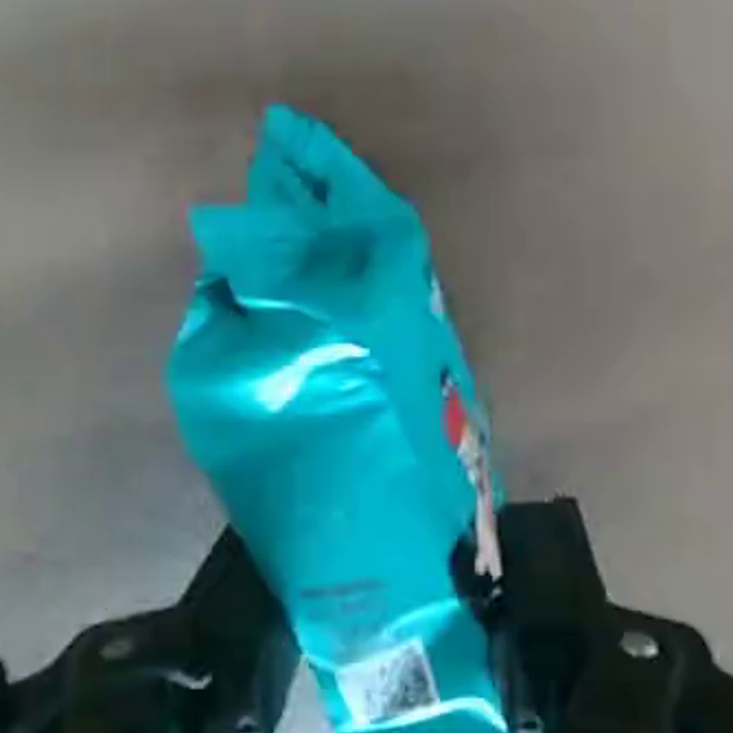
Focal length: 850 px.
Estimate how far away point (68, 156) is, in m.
0.148
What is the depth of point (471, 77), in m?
0.161
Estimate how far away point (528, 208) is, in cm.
17.3
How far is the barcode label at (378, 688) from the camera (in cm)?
12.0
